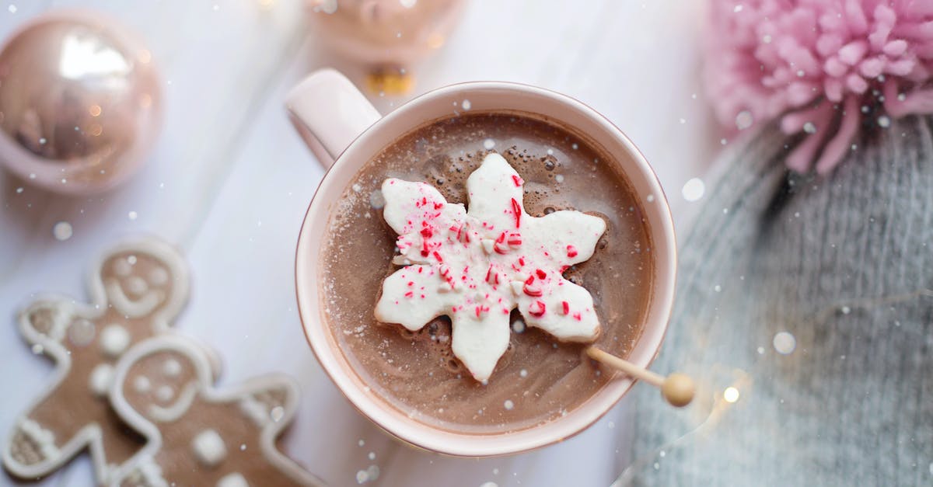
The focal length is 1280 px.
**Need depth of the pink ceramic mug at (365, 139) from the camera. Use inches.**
~12.8 inches.

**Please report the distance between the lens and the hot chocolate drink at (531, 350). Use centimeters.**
~32.0 centimeters.

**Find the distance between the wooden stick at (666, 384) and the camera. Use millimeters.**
~303 millimeters.

